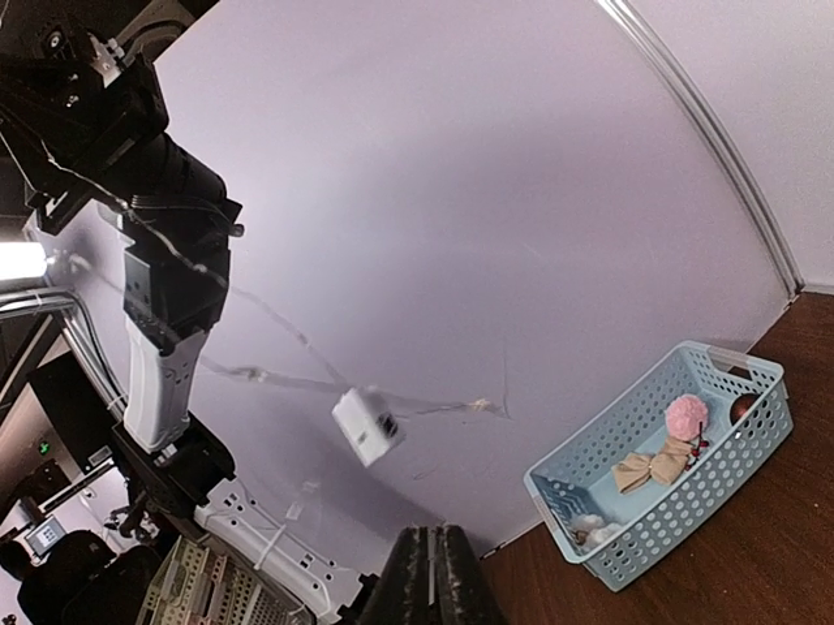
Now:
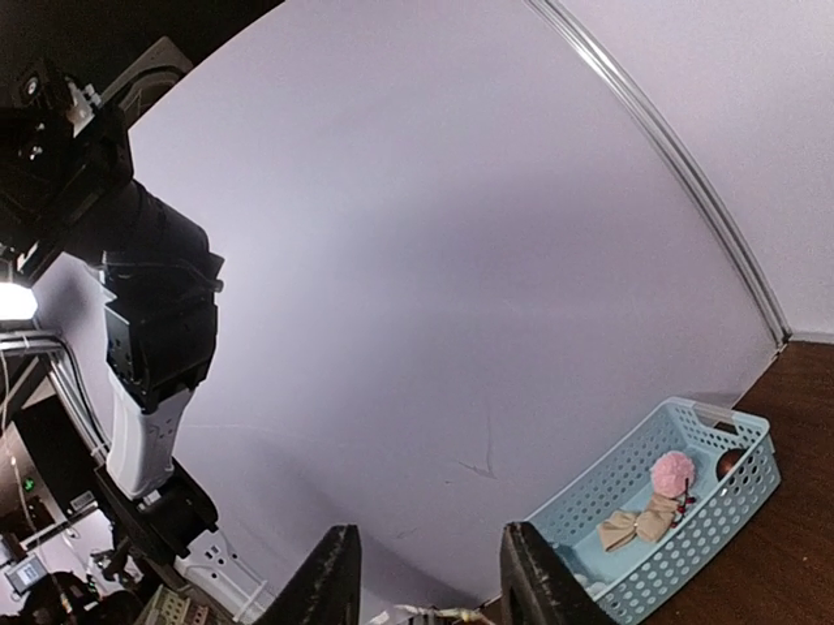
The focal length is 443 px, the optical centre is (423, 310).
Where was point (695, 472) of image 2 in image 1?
[708, 415]
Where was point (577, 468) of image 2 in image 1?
[592, 409]
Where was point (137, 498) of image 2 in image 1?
[155, 450]
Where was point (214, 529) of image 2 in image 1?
[232, 477]
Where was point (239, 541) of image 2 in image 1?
[253, 487]
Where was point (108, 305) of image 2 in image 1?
[127, 250]
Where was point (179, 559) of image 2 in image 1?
[198, 508]
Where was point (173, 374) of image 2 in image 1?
[190, 313]
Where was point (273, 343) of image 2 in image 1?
[288, 285]
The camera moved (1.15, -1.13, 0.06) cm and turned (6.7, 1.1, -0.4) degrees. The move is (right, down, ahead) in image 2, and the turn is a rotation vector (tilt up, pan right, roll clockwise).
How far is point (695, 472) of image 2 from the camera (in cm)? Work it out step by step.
In image 1: (708, 415)
Lens distortion: too large to triangulate
Estimated depth ≈ 47.3 cm
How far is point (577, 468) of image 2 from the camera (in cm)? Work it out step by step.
In image 1: (592, 409)
Lens distortion: too large to triangulate
Estimated depth ≈ 58.9 cm
